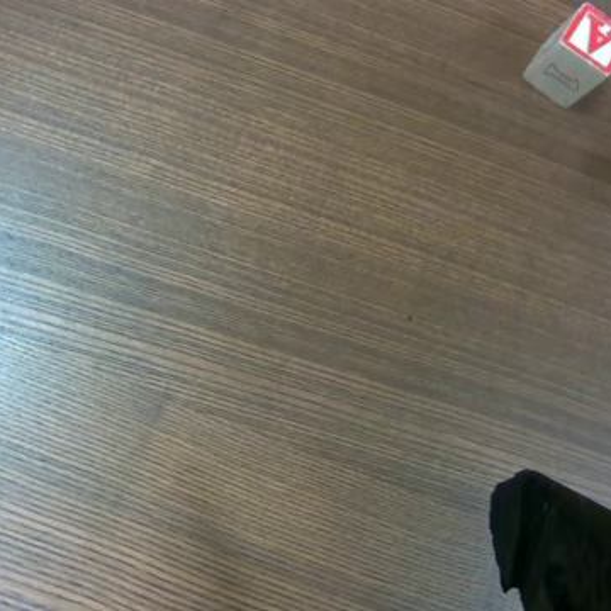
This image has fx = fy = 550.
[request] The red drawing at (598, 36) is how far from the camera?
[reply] 26.6 centimeters
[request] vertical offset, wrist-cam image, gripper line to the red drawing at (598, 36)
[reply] 7.4 centimeters up
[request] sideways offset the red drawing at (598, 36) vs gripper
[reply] 17.3 centimeters right
